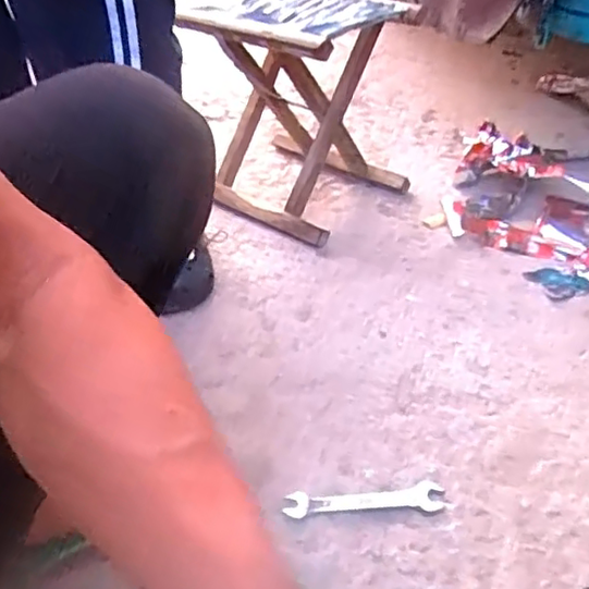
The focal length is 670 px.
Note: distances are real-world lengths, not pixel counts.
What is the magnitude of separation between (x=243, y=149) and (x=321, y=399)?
585 mm

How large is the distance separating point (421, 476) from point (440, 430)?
6.9cm

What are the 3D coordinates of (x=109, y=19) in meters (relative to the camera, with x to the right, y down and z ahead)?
(-0.216, -0.322, 0.784)

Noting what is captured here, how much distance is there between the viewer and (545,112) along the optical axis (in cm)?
150.4

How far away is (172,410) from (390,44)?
1745 mm

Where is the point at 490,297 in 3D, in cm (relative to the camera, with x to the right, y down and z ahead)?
(27.0, 0.5, 93.3)

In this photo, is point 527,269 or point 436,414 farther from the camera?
point 527,269

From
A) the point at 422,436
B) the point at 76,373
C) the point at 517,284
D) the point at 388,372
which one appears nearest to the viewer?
the point at 76,373

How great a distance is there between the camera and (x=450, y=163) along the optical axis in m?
1.258

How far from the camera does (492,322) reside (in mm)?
888

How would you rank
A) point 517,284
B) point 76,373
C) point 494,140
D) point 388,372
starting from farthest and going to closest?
point 494,140
point 517,284
point 388,372
point 76,373

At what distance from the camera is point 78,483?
28.8 cm

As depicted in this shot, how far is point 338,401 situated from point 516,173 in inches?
22.64

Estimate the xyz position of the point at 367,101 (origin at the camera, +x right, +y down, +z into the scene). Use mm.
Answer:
(168, -444, 1559)

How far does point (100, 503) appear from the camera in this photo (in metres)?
0.281

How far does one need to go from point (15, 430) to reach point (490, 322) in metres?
0.700

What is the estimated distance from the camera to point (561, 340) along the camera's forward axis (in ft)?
2.794

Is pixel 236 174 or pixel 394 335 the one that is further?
pixel 236 174

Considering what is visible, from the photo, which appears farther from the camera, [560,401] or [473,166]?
[473,166]

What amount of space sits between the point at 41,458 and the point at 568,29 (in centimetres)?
113.1

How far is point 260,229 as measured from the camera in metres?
1.079

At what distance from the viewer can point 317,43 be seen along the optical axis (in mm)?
871

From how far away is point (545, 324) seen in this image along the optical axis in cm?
88.0
